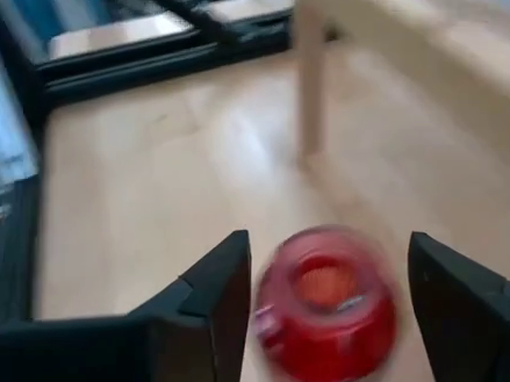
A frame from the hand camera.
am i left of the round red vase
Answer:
no
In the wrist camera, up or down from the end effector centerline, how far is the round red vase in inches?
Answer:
The vertical component of the round red vase's offset from the gripper axis, in the wrist image, is 0.5 inches down.
